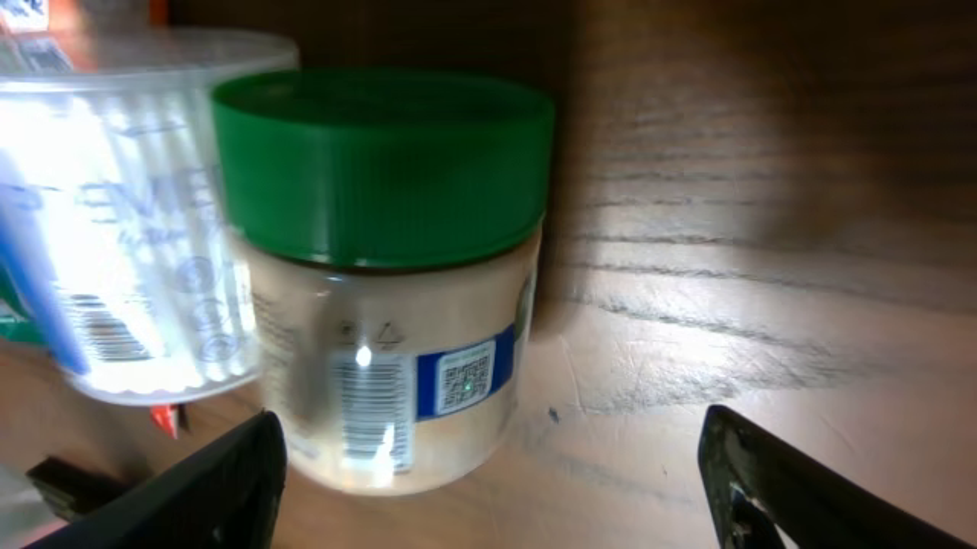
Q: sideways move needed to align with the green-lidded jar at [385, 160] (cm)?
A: 1.5 centimetres left
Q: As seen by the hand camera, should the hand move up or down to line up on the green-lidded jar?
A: up
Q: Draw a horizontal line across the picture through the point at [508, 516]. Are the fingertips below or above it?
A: above
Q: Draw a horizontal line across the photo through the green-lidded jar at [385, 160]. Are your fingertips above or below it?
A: below
